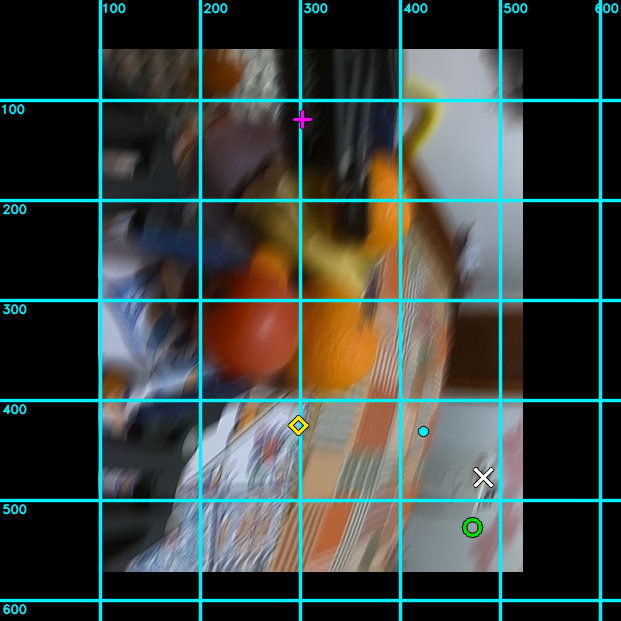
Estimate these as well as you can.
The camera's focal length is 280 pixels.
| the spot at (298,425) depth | 20.2cm |
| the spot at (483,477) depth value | 108.3cm |
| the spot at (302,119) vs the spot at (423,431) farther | the spot at (423,431) |
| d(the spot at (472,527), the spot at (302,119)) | 213.1cm |
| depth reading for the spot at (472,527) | 117.0cm |
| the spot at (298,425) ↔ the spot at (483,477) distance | 152.1cm |
